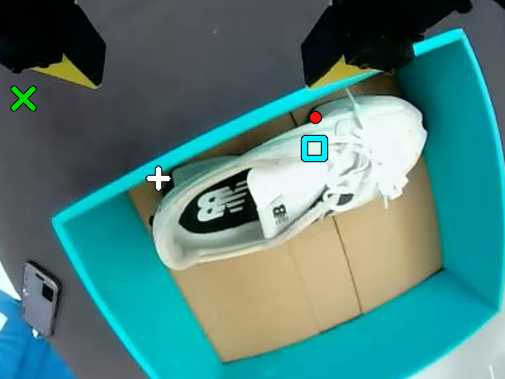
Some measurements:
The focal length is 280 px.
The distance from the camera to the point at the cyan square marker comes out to 203 millimeters.
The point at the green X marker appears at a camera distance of 282 millimeters.
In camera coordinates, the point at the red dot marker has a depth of 265 millimeters.
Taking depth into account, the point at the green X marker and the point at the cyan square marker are 387 millimeters apart.
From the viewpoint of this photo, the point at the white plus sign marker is 309 millimeters away.
